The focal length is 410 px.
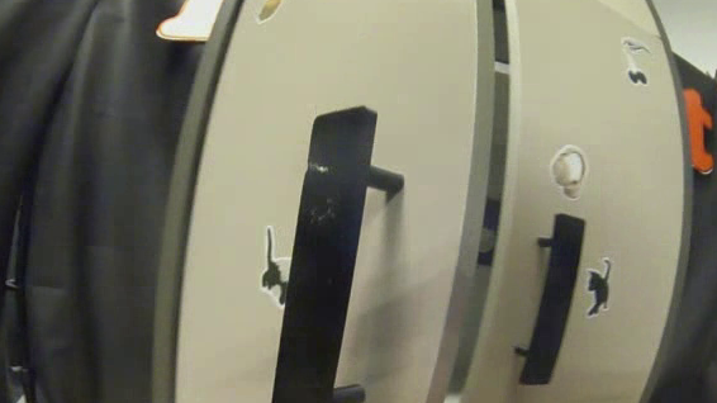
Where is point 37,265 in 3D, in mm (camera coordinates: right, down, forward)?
(-573, 98, 553)

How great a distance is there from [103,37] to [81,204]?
0.406m

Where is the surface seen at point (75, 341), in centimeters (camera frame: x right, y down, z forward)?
(-53.4, 27.4, 58.3)

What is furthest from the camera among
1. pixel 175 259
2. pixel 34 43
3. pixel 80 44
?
pixel 80 44

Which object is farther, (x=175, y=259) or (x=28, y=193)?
(x=28, y=193)

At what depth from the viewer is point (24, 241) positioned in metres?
0.542

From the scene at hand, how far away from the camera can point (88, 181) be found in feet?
2.073

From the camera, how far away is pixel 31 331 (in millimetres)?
530

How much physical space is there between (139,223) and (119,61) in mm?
383

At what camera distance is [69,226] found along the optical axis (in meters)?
0.602

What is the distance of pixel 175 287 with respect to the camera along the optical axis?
11.59 inches

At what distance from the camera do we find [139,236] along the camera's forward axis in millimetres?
659

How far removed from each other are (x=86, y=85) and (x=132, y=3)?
25.3 centimetres

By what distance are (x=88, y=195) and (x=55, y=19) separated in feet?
1.366

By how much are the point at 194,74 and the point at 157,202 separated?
11.10 inches

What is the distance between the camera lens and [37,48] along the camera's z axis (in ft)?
1.663

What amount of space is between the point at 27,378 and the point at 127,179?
486 mm

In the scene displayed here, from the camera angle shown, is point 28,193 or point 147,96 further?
point 147,96

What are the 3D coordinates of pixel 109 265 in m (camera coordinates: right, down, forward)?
(-0.457, 0.115, 0.637)

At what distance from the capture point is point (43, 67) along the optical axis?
535mm

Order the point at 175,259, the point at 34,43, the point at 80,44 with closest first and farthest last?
the point at 175,259 → the point at 34,43 → the point at 80,44

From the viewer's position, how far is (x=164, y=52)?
27.09 inches
